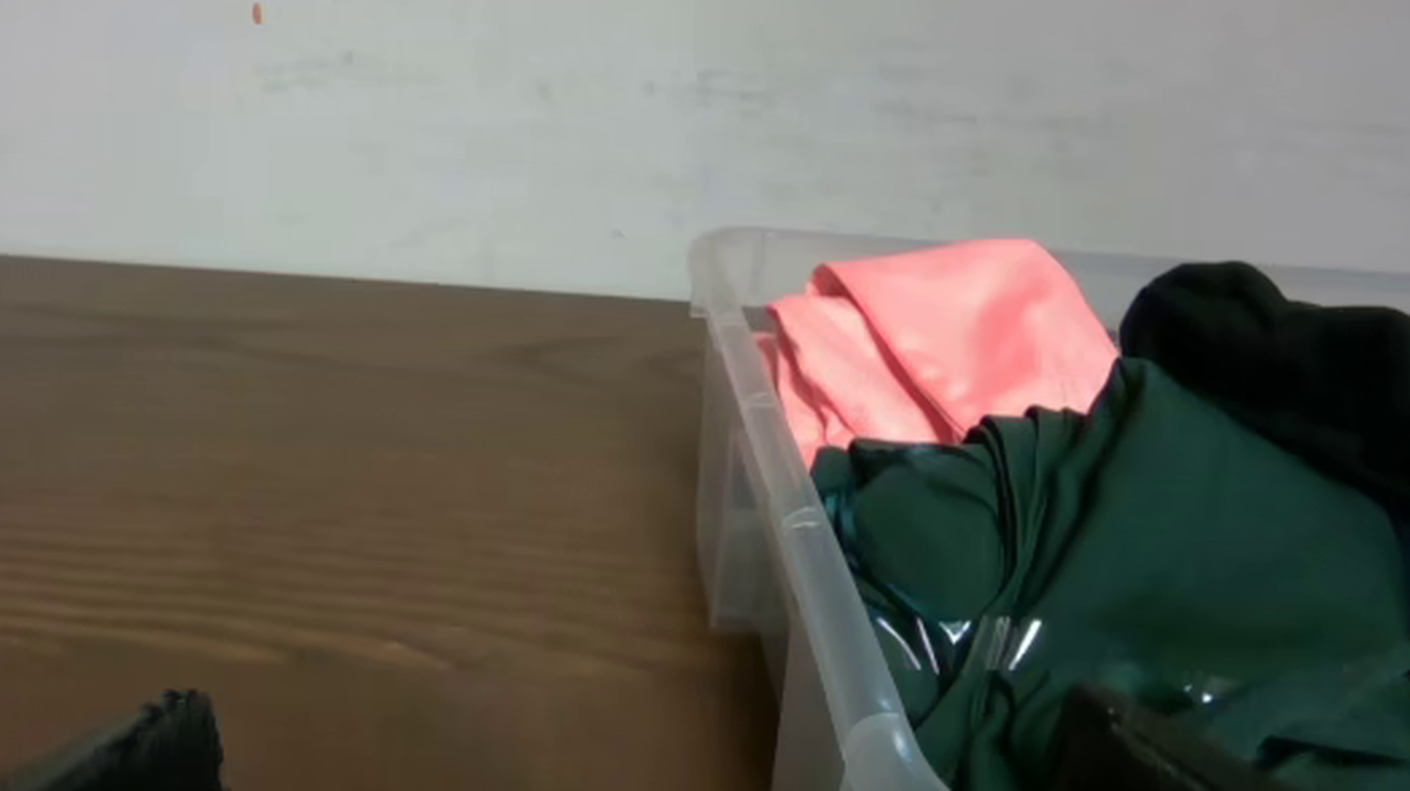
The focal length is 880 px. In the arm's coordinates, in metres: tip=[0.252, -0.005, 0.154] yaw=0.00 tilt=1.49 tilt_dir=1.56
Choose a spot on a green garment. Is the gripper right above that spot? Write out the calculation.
Green garment: at (1115, 547)
Where the gripper would land: below the image
Gap right in the image ≈ 0.122 m
Gap up in the image ≈ 0.095 m
Image right, in the arm's axes = (cos(yaw), sin(yaw)) = (cos(0.00), sin(0.00)) = (1.000, 0.000)
Image up, in the arm's axes = (-sin(yaw), cos(yaw)) = (0.000, 1.000)
Move = gap right × image right + gap up × image up = 0.122 × (1.000, 0.000) + 0.095 × (0.000, 1.000) = (0.122, 0.095) m
New position = tip + move = (0.252, -0.005) + (0.122, 0.095) = (0.374, 0.090) m
Distance to move = √(0.122² + 0.095²) = 0.155 m
Lined up (within 0.02 m)? 0.155 ≥ 0.02, so no
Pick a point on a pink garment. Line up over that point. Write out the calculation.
Pink garment: at (943, 337)
Where the gripper would land: below the image
Gap right in the image ≈ 0.114 m
Gap up in the image ≈ 0.201 m
Image right, in the arm's axes = (cos(yaw), sin(yaw)) = (cos(0.00), sin(0.00)) = (1.000, 0.000)
Image up, in the arm's axes = (-sin(yaw), cos(yaw)) = (0.000, 1.000)
Move = gap right × image right + gap up × image up = 0.114 × (1.000, 0.000) + 0.201 × (0.000, 1.000) = (0.114, 0.201) m
New position = tip + move = (0.252, -0.005) + (0.114, 0.201) = (0.366, 0.196) m
Distance to move = √(0.114² + 0.201²) = 0.231 m
Lined up already (within 0.02 m)? 0.231 ≥ 0.02, so no
